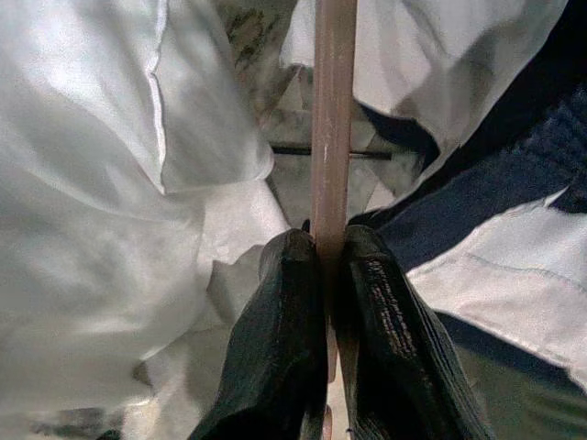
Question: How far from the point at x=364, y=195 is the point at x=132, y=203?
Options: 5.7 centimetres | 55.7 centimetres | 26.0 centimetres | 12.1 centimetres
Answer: 55.7 centimetres

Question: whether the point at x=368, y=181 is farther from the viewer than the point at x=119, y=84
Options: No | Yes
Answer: Yes

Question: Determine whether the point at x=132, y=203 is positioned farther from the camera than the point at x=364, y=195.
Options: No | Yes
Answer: No

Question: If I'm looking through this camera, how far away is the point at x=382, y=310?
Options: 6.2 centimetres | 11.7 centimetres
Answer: 6.2 centimetres

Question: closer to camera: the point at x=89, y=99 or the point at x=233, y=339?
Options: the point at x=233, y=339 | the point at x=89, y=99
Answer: the point at x=233, y=339

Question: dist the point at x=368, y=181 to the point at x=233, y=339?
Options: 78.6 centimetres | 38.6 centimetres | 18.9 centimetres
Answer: 78.6 centimetres

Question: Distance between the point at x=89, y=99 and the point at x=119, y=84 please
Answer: 2.3 centimetres

